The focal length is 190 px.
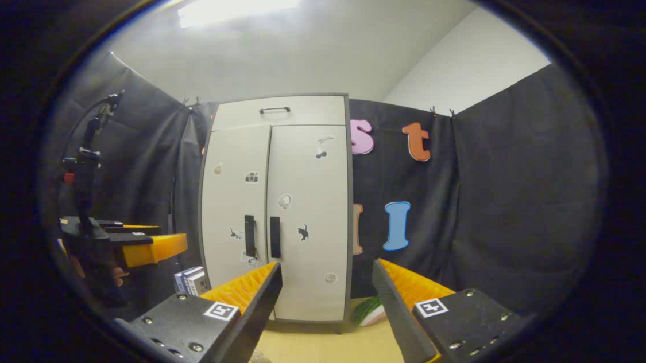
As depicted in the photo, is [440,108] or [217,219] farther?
[440,108]

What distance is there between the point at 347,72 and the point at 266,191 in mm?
2391

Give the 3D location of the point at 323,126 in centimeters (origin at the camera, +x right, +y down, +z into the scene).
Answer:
(0.0, -22.3, 62.8)

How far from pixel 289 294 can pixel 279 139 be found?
0.612 m

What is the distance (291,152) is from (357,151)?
0.508 m

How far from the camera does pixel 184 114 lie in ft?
2.845

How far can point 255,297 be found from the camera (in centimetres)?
8.6

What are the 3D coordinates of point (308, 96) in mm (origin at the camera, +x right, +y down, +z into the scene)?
(-61, -394, 676)

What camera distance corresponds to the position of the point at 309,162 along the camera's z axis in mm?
595

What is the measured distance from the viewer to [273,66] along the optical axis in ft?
6.342

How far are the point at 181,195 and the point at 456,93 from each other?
212.9 cm

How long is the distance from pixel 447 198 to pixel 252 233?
1.098 m

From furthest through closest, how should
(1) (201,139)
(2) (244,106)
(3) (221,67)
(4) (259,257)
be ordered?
(3) (221,67)
(1) (201,139)
(2) (244,106)
(4) (259,257)

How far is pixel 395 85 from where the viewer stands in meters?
2.289

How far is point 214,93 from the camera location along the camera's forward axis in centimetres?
225.9

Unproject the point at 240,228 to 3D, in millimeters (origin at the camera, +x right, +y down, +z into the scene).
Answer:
(-270, 173, 543)

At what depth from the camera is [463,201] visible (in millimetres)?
931

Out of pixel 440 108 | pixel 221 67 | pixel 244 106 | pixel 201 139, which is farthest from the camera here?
pixel 221 67

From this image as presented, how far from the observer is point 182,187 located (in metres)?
0.748

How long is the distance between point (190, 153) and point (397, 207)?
1.197 meters

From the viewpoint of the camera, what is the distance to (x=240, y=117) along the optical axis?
651mm

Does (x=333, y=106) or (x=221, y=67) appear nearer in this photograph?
(x=333, y=106)

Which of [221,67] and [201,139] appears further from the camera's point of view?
[221,67]
